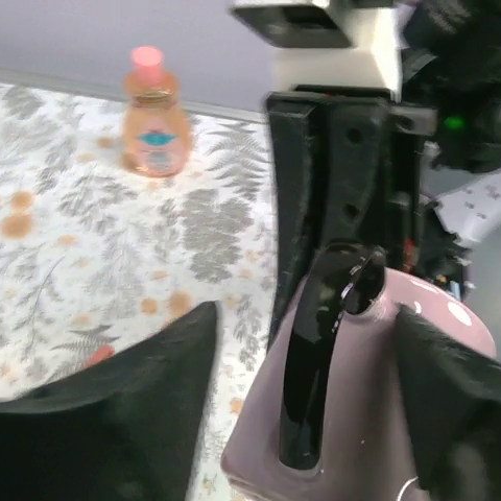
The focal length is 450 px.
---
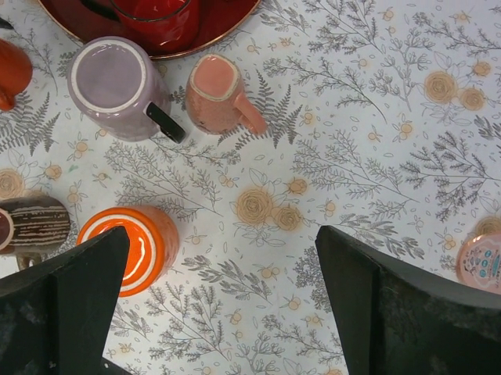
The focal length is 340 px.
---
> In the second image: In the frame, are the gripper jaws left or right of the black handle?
right
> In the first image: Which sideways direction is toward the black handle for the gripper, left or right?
right
